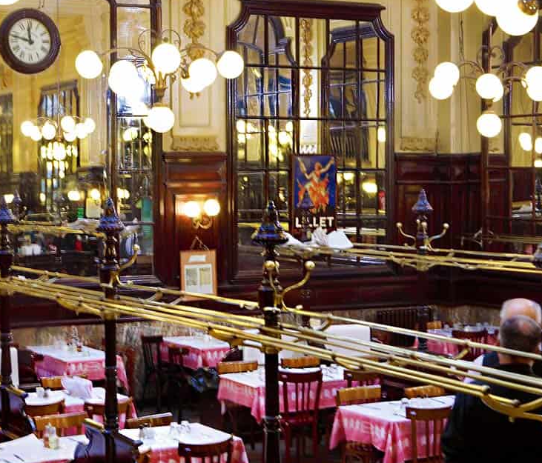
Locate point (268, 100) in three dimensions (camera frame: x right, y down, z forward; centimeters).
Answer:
(-4, -157, 1335)

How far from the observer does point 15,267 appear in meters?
7.79

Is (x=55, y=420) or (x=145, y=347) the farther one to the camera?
(x=145, y=347)

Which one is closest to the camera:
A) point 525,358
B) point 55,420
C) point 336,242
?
point 525,358

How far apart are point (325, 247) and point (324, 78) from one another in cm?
550

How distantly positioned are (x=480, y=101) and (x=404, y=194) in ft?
4.94

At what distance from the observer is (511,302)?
4552 mm

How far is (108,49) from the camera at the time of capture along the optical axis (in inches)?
481

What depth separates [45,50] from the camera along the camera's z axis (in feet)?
40.7

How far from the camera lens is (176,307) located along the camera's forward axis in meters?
5.28

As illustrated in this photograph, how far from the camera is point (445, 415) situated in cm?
798

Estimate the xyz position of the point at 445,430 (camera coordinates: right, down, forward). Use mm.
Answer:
(674, 771, 4301)

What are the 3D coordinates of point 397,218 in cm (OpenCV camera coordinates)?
(155, -15, 1367)

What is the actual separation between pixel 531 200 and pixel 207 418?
4.48 metres

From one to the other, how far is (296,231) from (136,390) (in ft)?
8.78

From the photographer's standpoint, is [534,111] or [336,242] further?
[534,111]

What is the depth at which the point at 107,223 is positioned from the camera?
21.7 feet

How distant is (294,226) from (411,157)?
1.78m

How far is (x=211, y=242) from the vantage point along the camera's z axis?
41.5 feet

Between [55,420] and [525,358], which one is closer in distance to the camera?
[525,358]

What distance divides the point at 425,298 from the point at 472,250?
2.89ft

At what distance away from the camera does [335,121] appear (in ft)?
44.1

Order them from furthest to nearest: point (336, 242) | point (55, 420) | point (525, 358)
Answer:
1. point (336, 242)
2. point (55, 420)
3. point (525, 358)
